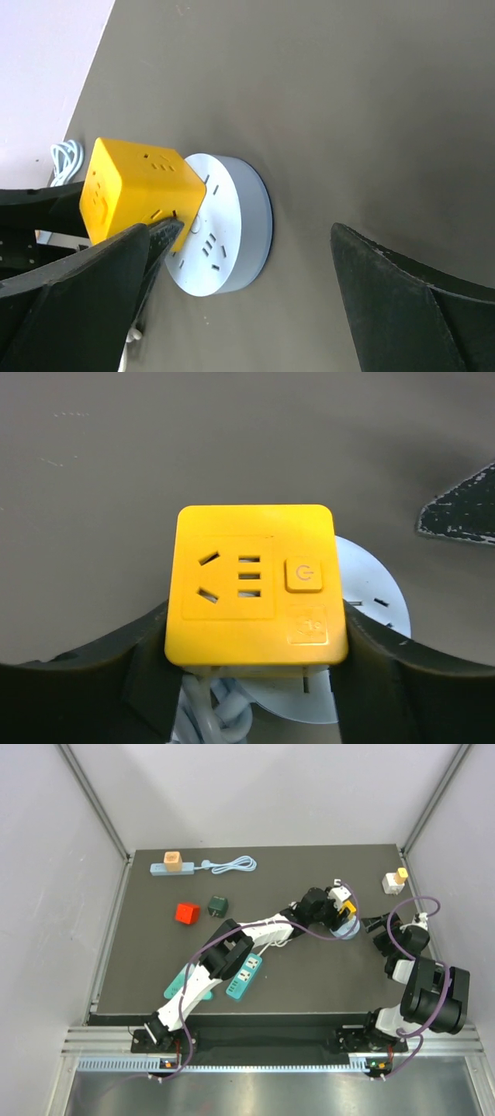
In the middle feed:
Question: How far apart are the yellow cube plug at <255, 582> and the round socket at <370, 606> in real space, point to point? Reply in plain English.
Answer: Around 8.5 cm.

Question: Less than 20 cm between the lens and the yellow cube plug at <255, 582>? Write 1 for yes and 0 for no.
Answer: 1

Question: Find the depth of the round socket at <370, 606>. Reply in plain English.
Answer: 16.0 cm from the camera.

Question: What's the straight distance from the point at <197, 666> over to the point at <224, 622>? Reply in plain English.
Answer: roughly 1.6 cm

Question: i need the depth for the point at <243, 556>
Reply in plain English.
Answer: It's 10.7 cm away.

